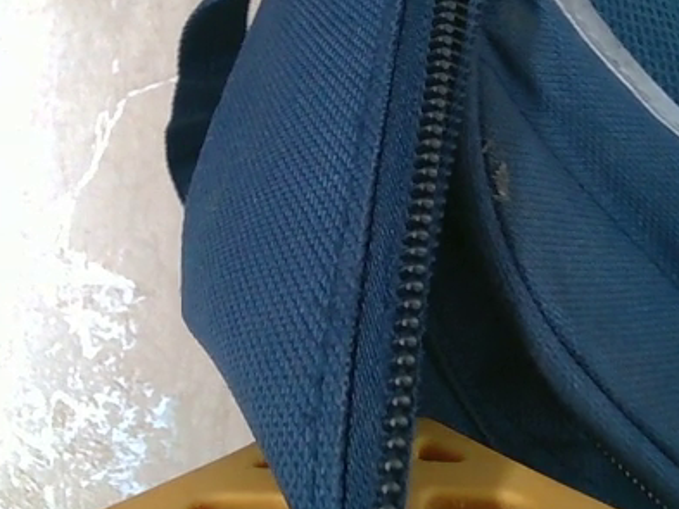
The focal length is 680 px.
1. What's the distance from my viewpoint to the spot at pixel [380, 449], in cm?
6.1
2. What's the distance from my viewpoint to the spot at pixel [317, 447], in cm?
6.2
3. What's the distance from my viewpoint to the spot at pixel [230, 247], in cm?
7.7
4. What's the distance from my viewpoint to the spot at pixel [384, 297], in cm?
6.5
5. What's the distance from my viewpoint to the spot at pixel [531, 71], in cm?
10.9
